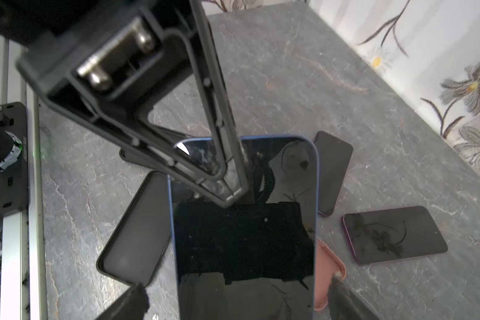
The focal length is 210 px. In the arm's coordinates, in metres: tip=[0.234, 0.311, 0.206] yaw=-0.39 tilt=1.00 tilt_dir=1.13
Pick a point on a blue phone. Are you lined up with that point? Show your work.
Blue phone: pixel (244, 254)
Where the gripper would land if lowered vertically: (232, 296)
Gap right in the picture ≈ 0.006 m
Gap up in the picture ≈ 0.017 m
Picture right, in the arm's axes = (cos(yaw), sin(yaw)) = (cos(-0.39), sin(-0.39)) = (0.925, -0.380)
Picture up, in the arm's axes = (-sin(yaw), cos(yaw)) = (0.380, 0.925)
Move = gap right · picture right + gap up · picture up = 0.006 · (0.925, -0.380) + 0.017 · (0.380, 0.925) = (0.012, 0.013) m
New position = tip + move = (0.234, 0.311) + (0.012, 0.013) = (0.246, 0.324) m
Length of the move = √(0.012² + 0.013²) = 0.018 m
Lined up (within 0.02 m)? 0.018 < 0.02, so yes
